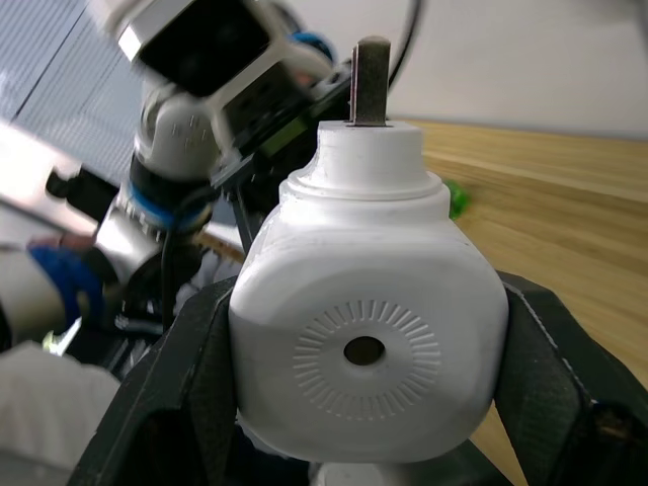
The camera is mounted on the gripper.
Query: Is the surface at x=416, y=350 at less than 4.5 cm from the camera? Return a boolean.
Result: false
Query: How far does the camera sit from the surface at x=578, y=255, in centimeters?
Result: 34.3 cm
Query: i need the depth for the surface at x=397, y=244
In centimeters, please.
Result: 7.3 cm
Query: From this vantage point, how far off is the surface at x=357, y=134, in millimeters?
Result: 74 mm
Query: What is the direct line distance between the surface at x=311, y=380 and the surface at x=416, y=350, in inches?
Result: 0.9 in
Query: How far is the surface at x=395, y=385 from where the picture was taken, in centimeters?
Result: 8.3 cm
